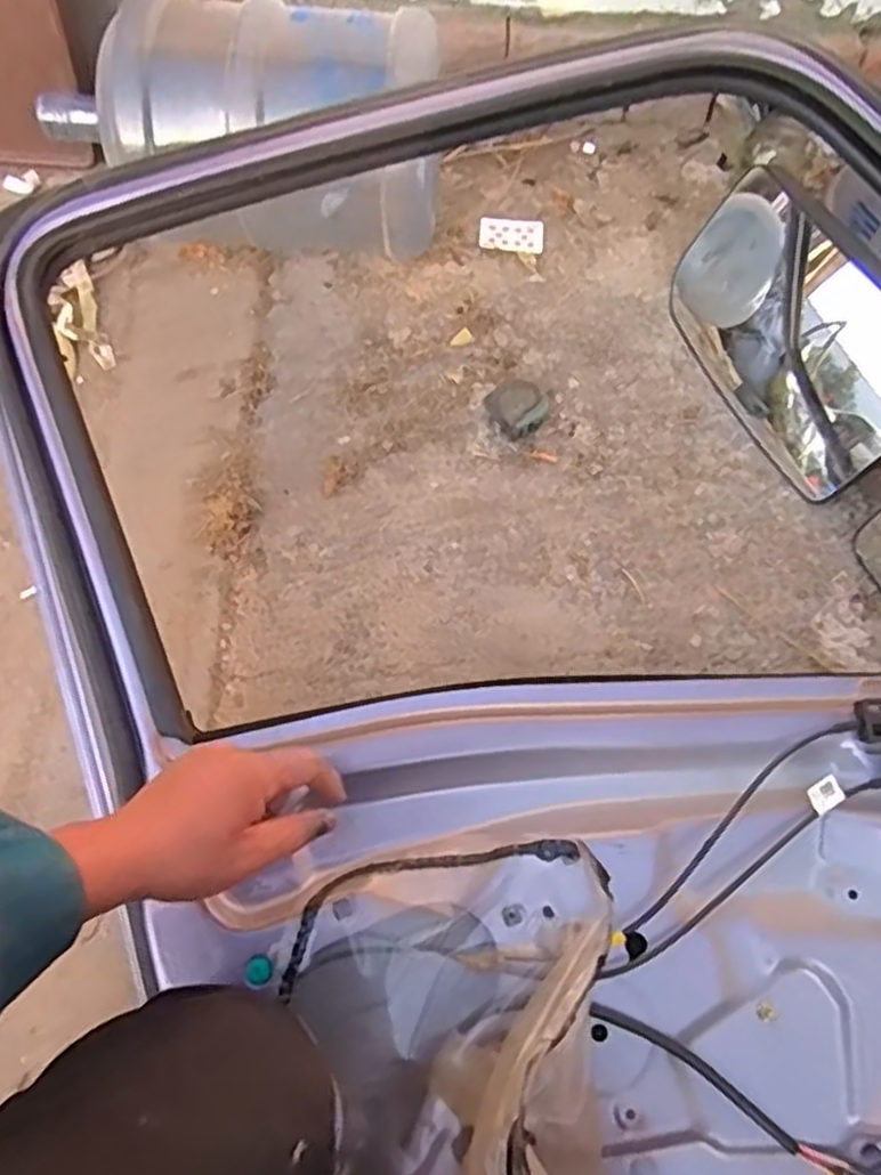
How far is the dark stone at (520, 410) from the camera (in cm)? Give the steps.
Edge pixels: (496, 428), (538, 386)
Physical span ~ 7.0 cm
Apparent span = sqrt((538 - 496)**2 + (428 - 386)**2) = 59 px
Focal length ~ 790 px
Depth = focal length * physical span / apparent span = 790 * 7.0 / 59 = 93.7 cm
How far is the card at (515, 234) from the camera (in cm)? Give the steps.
Edge pixels: (478, 234), (544, 238)
Physical span ~ 9.0 cm
Apparent span = sqrt((544 - 478)**2 + (238 - 234)**2) = 66 px
Depth = focal length * physical span / apparent span = 790 * 9.0 / 66 = 107.7 cm
